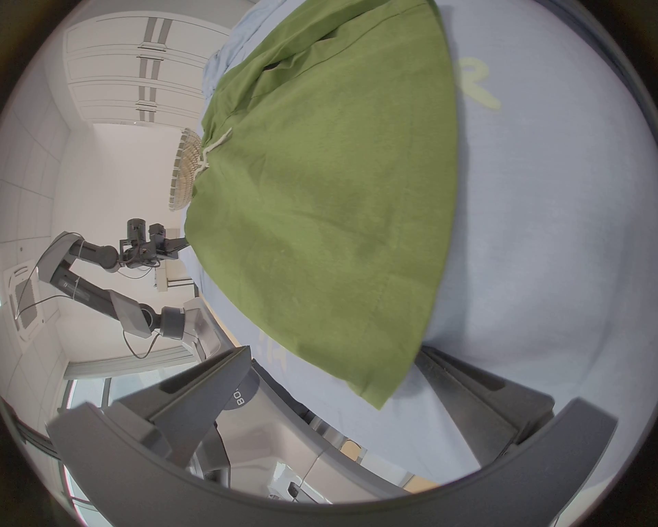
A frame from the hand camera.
How much extra distance from the camera does the surface at (271, 227) have compared with the surface at (444, 307)? I need it in millimeters. Format: JSON
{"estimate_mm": 61}
Which has the larger depth value, the surface at (434, 274) or the surface at (212, 264)? Format: JSON
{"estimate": "surface at (212, 264)"}
Is the surface at (224, 307) less than 400mm out from the lens? Format: JSON
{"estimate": true}
What depth does the camera see the surface at (261, 139) at? I need it in millimeters. Format: JSON
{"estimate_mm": 134}
Distance between the surface at (261, 139) and the surface at (212, 264) please
I need it in millimeters. Format: JSON
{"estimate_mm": 134}
Please determine how far apart the surface at (224, 307) and the surface at (444, 307) are. I need it in millimeters. Format: JSON
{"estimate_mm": 275}
The surface at (293, 149) — depth? I need it in millimeters. Format: JSON
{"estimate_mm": 114}
What's the distance between the surface at (434, 274) and the surface at (271, 227)? I need it in millimeters. Format: JSON
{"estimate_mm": 110}
